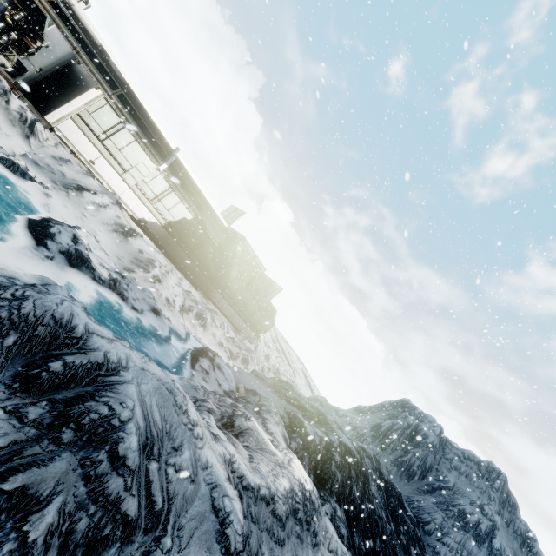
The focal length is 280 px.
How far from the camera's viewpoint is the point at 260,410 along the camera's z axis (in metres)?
9.00

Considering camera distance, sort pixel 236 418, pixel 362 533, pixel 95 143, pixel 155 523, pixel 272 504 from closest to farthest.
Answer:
pixel 155 523 < pixel 272 504 < pixel 236 418 < pixel 362 533 < pixel 95 143

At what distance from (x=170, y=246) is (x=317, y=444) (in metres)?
13.0

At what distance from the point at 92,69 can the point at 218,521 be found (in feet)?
56.7

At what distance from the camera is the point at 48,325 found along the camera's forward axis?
226 cm

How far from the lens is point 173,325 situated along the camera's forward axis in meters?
11.4

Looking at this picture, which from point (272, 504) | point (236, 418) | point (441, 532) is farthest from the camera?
point (441, 532)

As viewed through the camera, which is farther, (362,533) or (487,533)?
(487,533)

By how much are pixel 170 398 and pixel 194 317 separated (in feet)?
37.5

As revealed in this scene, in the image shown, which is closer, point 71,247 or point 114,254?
point 71,247

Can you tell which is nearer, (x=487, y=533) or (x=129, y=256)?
(x=129, y=256)

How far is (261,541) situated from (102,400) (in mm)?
2631

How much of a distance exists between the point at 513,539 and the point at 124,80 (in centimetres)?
4605

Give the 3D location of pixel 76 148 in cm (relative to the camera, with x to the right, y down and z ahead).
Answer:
(-940, -603, 1300)

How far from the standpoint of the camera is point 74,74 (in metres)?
12.1

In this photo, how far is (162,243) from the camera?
16.5 metres

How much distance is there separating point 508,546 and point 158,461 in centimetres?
3715

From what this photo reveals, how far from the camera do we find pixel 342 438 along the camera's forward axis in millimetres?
12641

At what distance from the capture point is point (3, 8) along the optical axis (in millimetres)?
14688

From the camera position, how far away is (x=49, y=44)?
11.0 m

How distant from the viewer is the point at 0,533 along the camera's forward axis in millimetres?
1496

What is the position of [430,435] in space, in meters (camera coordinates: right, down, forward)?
(15.56, 16.09, 28.38)

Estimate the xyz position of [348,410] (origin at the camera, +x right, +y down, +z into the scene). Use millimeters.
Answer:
(9018, 16873, 35406)
